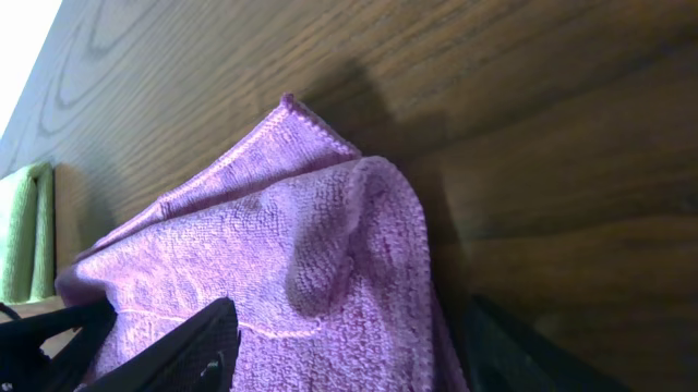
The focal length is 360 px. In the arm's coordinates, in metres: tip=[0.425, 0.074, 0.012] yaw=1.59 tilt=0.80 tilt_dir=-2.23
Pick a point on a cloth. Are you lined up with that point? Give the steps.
Cloth: at (27, 267)
Where the gripper would land if it went straight down: (364, 316)
Gap right in the picture ≈ -0.427 m
Gap up in the picture ≈ -0.032 m, ignoring height (the point only appears above the landing spot because of the viewpoint)
Picture right, in the arm's axes = (cos(yaw), sin(yaw)) = (cos(1.59), sin(1.59)) = (-0.019, 1.000)
Picture up, in the arm's axes = (-sin(yaw), cos(yaw)) = (-1.000, -0.019)
Move = gap right × picture right + gap up × picture up = -0.427 × (-0.019, 1.000) + (-0.032) × (-1.000, -0.019) = (0.040, -0.426) m
Target = tip + move = (0.425, 0.074) + (0.040, -0.426) = (0.465, -0.352) m
Length of the move = √(0.040² + (-0.426)²) = 0.428 m
Lined up (within 0.02 m)? 0.428 ≥ 0.02, so no
